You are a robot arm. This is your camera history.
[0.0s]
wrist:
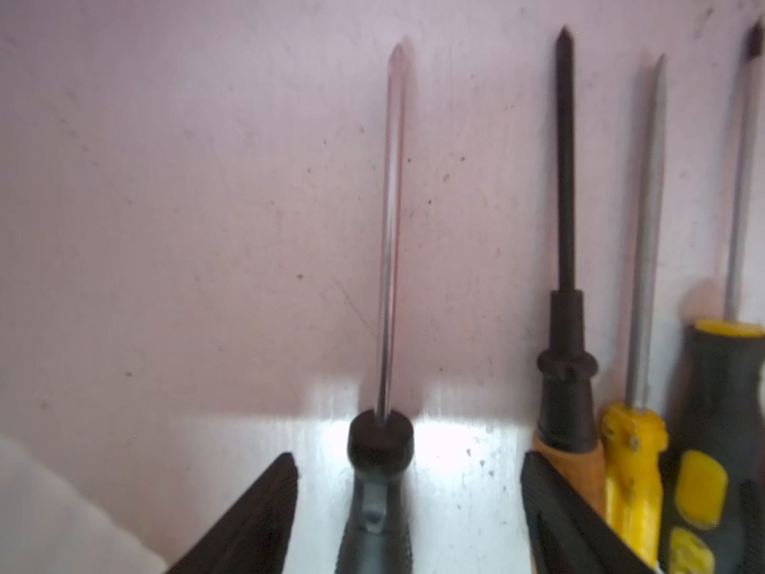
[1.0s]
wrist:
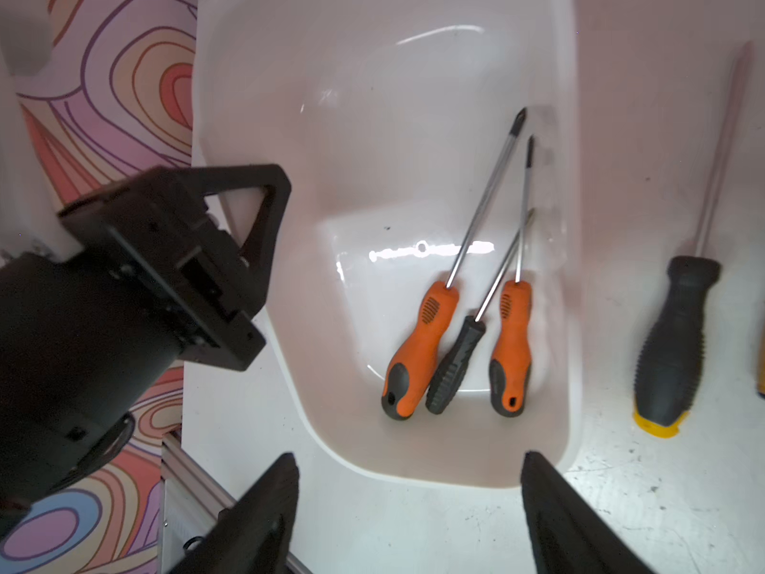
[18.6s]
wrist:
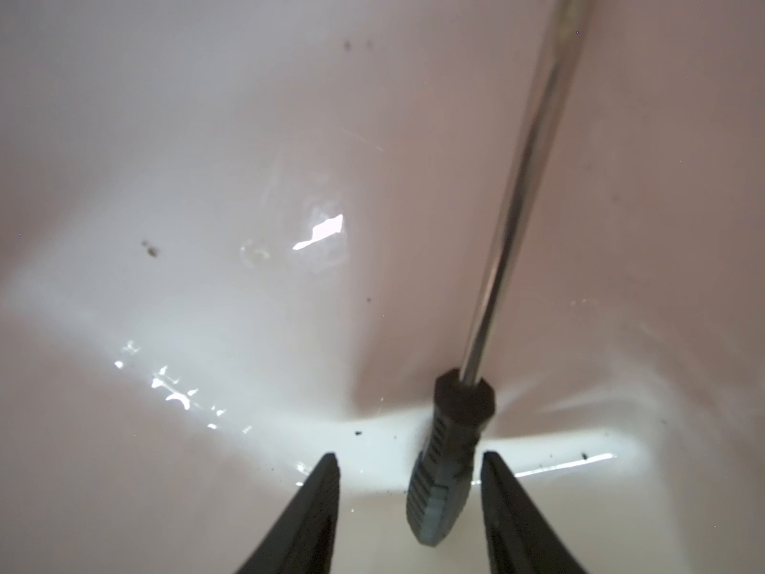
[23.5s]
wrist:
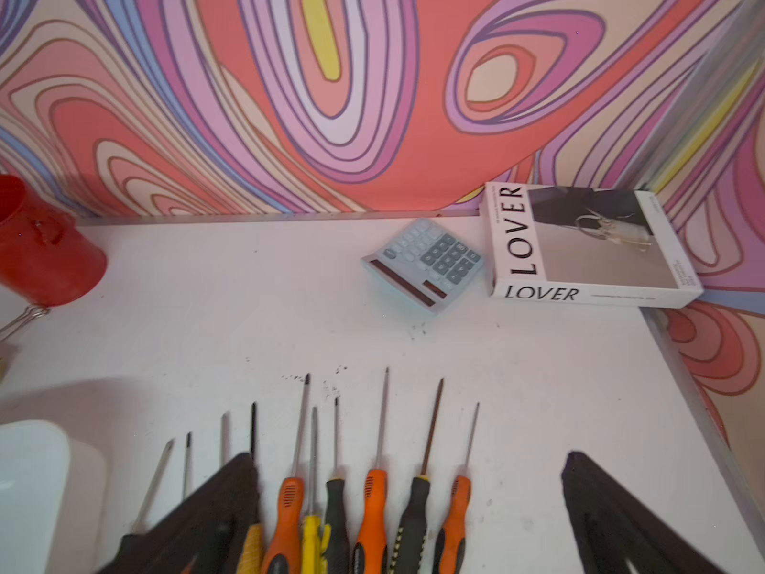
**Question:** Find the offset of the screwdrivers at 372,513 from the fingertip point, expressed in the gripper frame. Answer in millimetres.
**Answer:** left by 42, down by 213, forward by 113

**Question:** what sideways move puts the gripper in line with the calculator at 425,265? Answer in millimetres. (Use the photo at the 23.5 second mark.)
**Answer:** right by 6

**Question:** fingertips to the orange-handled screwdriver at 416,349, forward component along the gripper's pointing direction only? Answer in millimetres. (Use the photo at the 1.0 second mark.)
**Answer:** 116

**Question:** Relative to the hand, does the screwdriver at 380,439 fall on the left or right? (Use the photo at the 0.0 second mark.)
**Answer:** left

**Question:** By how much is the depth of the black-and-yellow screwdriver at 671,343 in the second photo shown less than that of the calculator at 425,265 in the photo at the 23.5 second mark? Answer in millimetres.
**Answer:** 277

